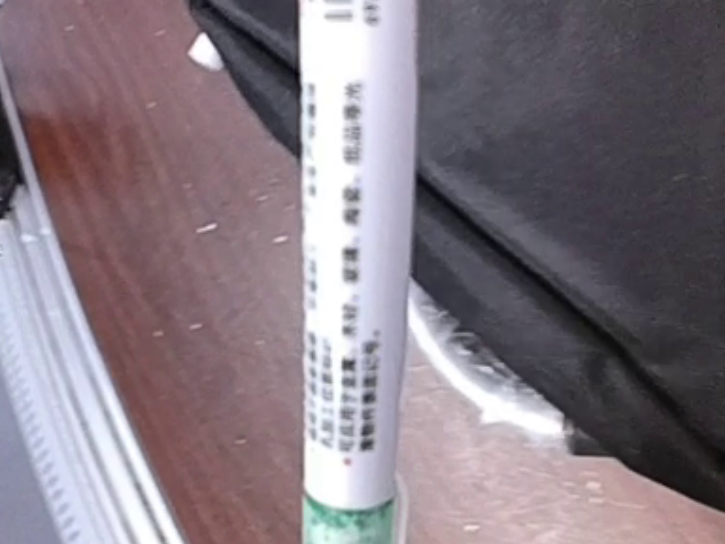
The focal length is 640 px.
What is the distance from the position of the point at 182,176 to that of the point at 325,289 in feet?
0.97

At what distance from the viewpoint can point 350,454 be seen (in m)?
0.07

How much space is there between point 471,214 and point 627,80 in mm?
46

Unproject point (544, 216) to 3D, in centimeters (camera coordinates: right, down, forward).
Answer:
(3.8, -1.2, 13.0)

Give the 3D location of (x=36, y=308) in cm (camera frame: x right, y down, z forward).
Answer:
(-24.1, 2.5, 43.3)

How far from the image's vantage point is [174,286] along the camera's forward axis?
334 millimetres

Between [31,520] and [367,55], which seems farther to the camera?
[31,520]

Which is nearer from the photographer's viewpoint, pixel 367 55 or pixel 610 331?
pixel 367 55

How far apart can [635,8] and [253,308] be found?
0.22m

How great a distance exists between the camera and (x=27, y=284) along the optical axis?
1.463 feet

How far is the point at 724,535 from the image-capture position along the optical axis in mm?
168

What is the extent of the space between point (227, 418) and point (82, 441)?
149mm

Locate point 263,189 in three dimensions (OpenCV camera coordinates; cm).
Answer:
(-4.6, -3.9, 29.9)

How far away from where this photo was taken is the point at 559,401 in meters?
0.13

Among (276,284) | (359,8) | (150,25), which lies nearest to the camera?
(359,8)

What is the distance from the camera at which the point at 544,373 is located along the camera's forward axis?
0.449 feet

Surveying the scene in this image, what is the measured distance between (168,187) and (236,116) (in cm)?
6.2

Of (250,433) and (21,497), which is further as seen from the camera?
(21,497)

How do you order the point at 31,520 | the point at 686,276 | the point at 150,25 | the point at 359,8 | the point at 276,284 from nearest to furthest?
the point at 359,8
the point at 686,276
the point at 276,284
the point at 150,25
the point at 31,520

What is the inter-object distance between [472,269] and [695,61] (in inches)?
2.64

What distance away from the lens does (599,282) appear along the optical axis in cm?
12.5

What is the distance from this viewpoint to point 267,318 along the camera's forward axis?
290 millimetres

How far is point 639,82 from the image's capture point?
0.377 ft
